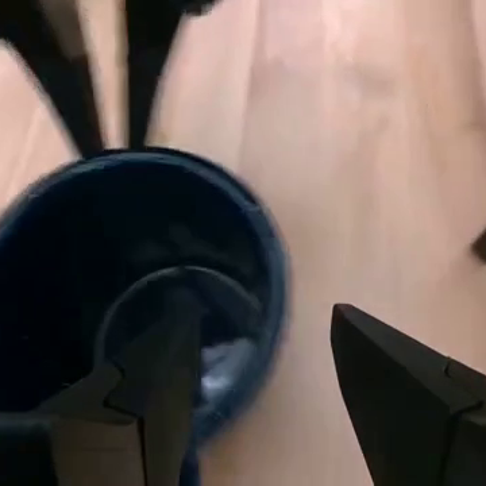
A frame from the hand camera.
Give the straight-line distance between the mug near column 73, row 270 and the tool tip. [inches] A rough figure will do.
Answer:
The straight-line distance between the gripper tips and the mug near column 73, row 270 is 4 inches.
